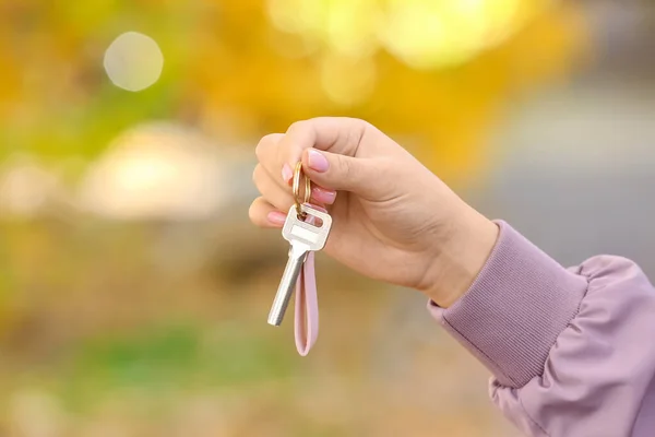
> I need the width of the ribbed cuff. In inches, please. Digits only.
2.7
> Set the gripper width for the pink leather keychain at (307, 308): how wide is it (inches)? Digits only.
0.4
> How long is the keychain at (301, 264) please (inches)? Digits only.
3.5
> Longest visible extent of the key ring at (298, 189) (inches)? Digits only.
1.1
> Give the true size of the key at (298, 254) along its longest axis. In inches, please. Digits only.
2.3
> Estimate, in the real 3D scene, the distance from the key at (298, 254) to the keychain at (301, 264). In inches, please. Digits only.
0.3
